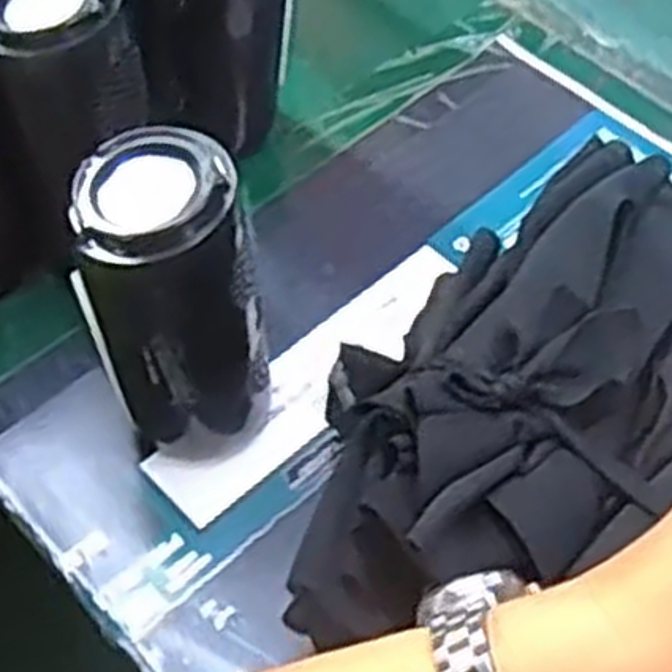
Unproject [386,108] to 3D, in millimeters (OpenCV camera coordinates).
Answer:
(27, -123, 619)

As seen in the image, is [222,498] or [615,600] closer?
[615,600]

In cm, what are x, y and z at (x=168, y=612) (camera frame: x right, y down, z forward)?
(-6.6, 10.8, 45.5)

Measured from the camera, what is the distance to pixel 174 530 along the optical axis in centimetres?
47.8

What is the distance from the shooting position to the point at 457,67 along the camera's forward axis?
0.637 meters

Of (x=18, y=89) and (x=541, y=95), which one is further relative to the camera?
(x=541, y=95)

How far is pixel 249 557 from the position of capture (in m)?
0.467

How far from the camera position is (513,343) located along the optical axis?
419 mm

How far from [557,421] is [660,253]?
3.09 inches

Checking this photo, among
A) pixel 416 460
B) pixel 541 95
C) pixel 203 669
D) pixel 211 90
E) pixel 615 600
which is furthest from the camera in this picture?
pixel 541 95

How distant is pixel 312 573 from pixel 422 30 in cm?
35.1

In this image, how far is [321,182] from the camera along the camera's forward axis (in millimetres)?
591

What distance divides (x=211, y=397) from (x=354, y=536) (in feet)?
0.302

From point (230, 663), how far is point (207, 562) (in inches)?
1.61

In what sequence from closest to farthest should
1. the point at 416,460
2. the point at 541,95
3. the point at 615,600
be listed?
the point at 615,600, the point at 416,460, the point at 541,95

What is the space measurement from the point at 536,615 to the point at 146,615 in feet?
0.745

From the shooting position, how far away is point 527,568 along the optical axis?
37.6cm

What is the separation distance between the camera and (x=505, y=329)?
1.383ft

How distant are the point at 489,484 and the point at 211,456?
14.6 centimetres

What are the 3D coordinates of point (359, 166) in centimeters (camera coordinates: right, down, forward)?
(1.2, -8.9, 59.9)

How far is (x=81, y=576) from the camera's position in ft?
1.528

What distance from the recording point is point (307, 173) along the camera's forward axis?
591 millimetres

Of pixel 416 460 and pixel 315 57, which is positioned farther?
pixel 315 57
